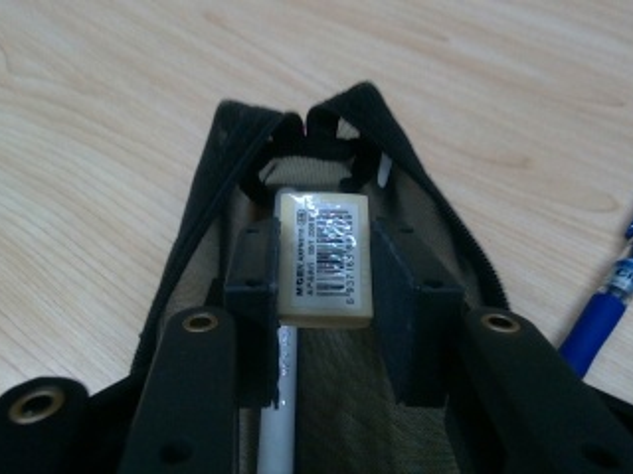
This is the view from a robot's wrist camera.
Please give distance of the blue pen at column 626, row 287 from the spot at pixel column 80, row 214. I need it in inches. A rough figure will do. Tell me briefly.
Looks like 10 inches.
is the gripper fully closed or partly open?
partly open
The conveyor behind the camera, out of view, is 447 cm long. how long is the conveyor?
The conveyor is 447 cm long.
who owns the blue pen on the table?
can't tell from the photo
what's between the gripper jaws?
a small off-white block with a barcode
